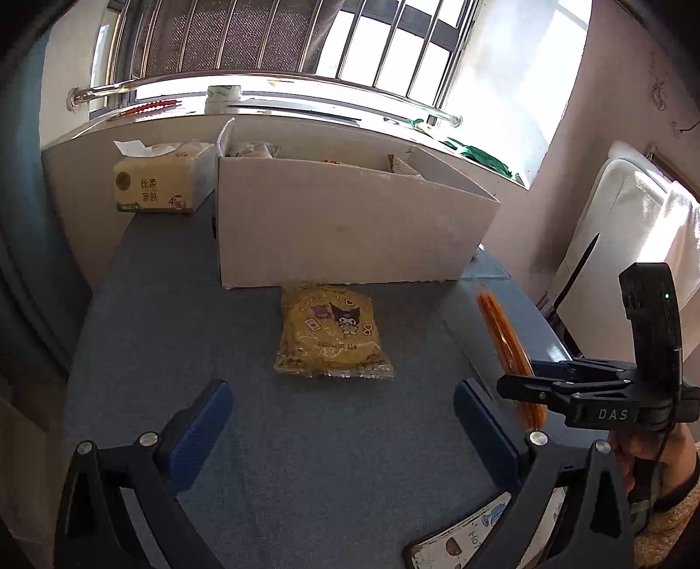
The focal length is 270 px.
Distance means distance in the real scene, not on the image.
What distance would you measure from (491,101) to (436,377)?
964mm

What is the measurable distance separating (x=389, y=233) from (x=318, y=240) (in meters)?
0.063

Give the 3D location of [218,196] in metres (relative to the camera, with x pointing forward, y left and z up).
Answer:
(0.165, 0.089, 0.076)

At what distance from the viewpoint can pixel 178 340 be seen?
0.584 feet

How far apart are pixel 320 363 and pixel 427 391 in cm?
9.2

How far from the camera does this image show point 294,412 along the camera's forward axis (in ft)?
0.547

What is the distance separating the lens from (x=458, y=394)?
0.330 feet

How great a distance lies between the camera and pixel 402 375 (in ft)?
0.689

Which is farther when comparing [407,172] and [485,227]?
[407,172]

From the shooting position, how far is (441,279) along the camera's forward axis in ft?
1.043

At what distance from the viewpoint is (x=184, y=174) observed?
25.6 centimetres

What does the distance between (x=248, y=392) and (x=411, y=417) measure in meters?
0.118

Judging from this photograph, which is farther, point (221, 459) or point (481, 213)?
point (481, 213)

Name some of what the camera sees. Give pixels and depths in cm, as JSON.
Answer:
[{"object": "white cardboard box", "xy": [350, 227], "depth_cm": 21.5}, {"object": "yellow cartoon snack bag", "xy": [332, 332], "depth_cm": 20.1}, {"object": "tissue pack", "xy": [154, 184], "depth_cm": 25.3}]

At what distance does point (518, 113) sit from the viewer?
54.5 cm

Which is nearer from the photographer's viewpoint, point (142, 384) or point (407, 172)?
point (142, 384)

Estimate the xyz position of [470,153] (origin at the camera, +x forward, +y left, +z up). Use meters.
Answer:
(0.553, -0.317, 0.379)

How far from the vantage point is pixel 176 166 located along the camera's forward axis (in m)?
0.245
